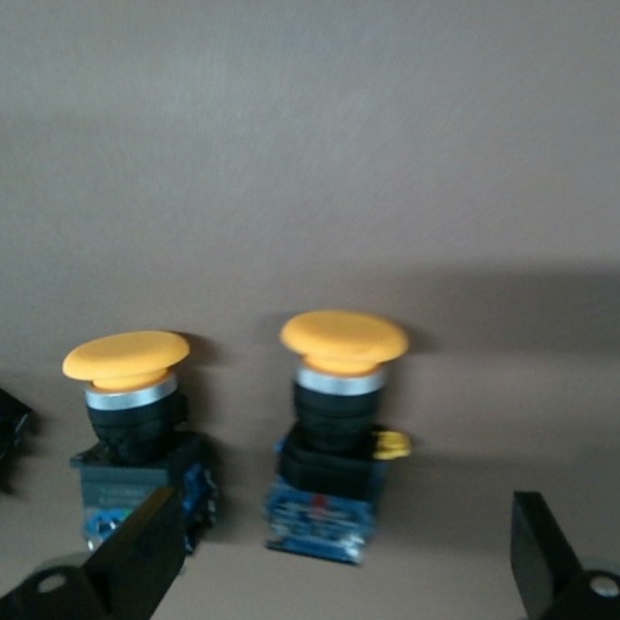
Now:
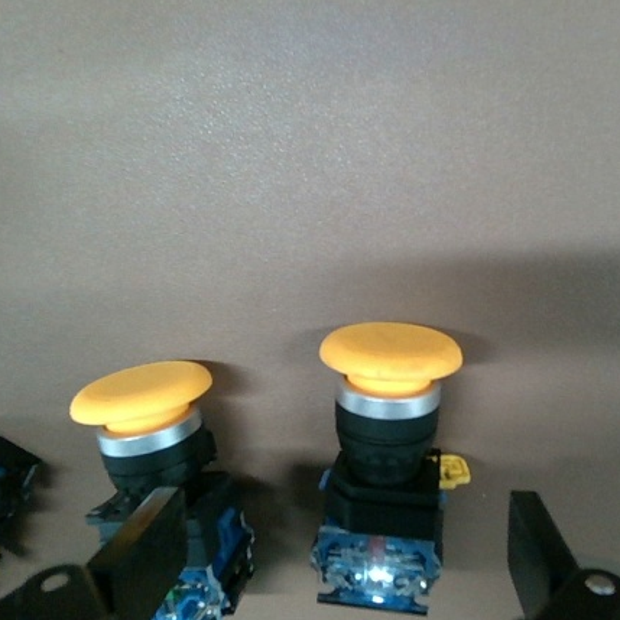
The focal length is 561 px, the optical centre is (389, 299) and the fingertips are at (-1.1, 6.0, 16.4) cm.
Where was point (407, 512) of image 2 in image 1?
[347, 476]
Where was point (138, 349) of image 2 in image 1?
[125, 317]
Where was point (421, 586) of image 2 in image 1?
[354, 540]
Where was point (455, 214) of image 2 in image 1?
[419, 221]
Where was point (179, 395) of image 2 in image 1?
[159, 361]
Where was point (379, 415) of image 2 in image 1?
[327, 390]
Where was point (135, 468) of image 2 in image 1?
[115, 421]
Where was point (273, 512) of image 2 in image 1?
[235, 470]
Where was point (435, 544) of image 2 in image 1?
[370, 505]
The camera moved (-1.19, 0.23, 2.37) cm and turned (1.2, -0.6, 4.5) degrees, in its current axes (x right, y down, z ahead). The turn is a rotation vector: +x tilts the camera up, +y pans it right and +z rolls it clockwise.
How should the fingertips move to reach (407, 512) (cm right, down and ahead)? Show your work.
Match in image 1: (347, 476)
Lens distortion: small
Corrected for the turn = (347, 476) rotated by (-1.2, 0.6, -4.5) degrees = (367, 491)
Shift in x = 367 - 407 = -40 px
Pixels from centre = 367 - 389 = -22 px
Depth = (focal length * move right - pixels from centre * move ahead) / shift = (561 * (-1.19) - (-22) * 2.37) / (-40) = (-667.59 - (-52.14)) / (-40) = -615.45 / (-40) = 15.4 cm
Right of the camera = (x - centre x) * depth / focal length = (407 - 389) * 15.4 / 561 = 0.5 cm
Down from the camera = (y - centre y) * depth / focal length = (512 - 299) * 15.4 / 561 = 5.8 cm
Offset = (right, down, depth) - fingertips = (0.5, 5.8, 15.4) - (-1.1, 6.0, 16.4) = (1.6, -0.2, -1.0) cm
Would closing now pinch that exact spot? yes
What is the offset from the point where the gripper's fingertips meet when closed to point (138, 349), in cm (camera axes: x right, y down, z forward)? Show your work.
Match in image 1: (125, 317)
Lens distortion: small
Corrected for the turn = (125, 317) rotated by (-1.2, 0.6, -4.5) degrees = (134, 349)
Shift in x = 134 - 138 = -4 px, too small to triangulate
Depth ~ 18.4 cm
Right of the camera = (x - centre x) * depth / focal length = (138 - 389) * 18.4 / 561 = -8.2 cm
Down from the camera = (y - centre y) * depth / focal length = (349 - 299) * 18.4 / 561 = 1.6 cm
Offset = (right, down, depth) - fingertips = (-8.2, 1.6, 18.4) - (-1.1, 6.0, 16.4) = (-7.1, -4.4, 2.0) cm
Would closing now pinch that exact spot? no
